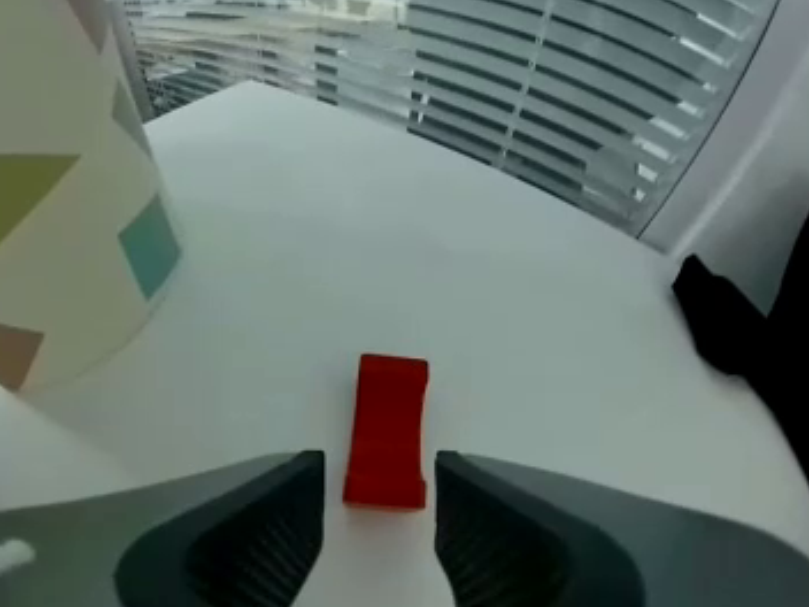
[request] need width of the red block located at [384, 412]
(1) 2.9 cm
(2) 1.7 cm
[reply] 1
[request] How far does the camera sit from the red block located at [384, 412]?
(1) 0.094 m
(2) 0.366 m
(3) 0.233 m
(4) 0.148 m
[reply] 4
